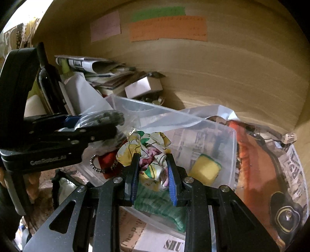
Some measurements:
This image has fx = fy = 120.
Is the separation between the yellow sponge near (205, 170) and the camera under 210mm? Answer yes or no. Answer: Yes
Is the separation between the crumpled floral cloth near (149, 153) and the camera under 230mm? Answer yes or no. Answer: Yes
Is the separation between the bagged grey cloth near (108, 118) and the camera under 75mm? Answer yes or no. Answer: No
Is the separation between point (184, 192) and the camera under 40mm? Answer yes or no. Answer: No
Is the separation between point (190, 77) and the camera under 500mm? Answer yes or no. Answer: Yes
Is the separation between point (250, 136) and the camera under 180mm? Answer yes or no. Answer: No
